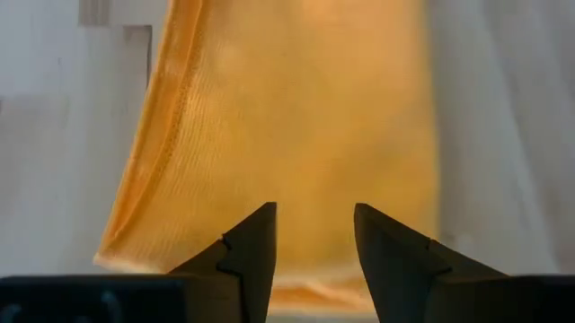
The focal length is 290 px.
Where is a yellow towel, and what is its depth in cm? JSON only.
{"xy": [286, 121], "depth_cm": 16.4}
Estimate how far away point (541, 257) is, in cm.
16.0
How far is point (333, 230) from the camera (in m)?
0.153
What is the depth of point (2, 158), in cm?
14.9
